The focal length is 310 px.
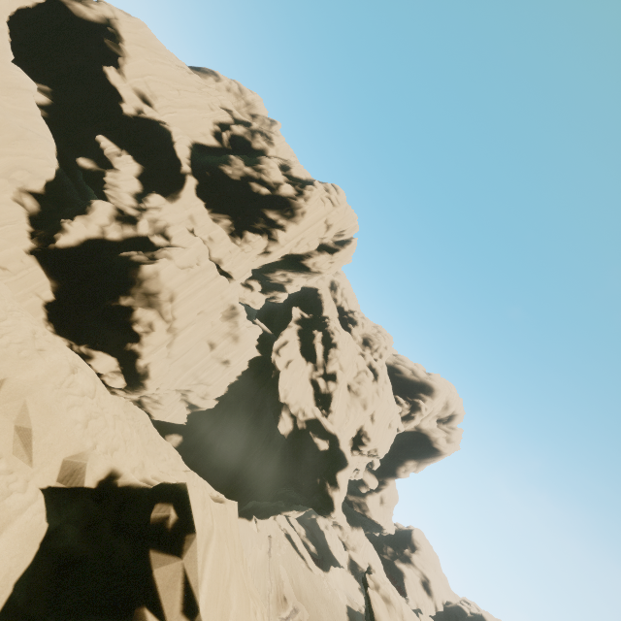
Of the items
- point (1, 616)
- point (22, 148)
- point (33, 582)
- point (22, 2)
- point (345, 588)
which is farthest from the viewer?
point (345, 588)

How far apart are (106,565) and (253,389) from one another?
3642cm

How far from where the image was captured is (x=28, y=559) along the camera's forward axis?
158 inches

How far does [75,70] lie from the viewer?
3253 cm

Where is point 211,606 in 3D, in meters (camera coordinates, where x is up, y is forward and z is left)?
(-4.04, 4.23, 1.36)

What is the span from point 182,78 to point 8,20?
16.2 metres

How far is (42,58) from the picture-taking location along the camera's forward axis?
106 feet

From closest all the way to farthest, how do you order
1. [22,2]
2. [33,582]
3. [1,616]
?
1. [1,616]
2. [33,582]
3. [22,2]

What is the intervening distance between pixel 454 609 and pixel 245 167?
88.9m

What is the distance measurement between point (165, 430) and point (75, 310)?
15.7 m

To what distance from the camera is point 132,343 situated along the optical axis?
28.0m

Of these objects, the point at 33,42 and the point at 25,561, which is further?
the point at 33,42

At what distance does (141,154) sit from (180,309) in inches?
718

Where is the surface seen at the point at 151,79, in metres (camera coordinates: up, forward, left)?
(25.92, 34.78, 17.77)

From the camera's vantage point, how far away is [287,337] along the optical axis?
154ft

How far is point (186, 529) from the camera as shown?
186 inches

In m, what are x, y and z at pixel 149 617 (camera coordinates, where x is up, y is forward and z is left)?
(-3.73, 3.77, 1.95)

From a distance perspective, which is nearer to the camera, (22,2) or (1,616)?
(1,616)

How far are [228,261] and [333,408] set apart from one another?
926 inches

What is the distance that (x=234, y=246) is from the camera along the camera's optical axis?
113 ft

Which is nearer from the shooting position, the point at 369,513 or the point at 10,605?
the point at 10,605

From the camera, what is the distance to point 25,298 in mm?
24188

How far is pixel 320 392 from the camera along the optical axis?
43719 millimetres
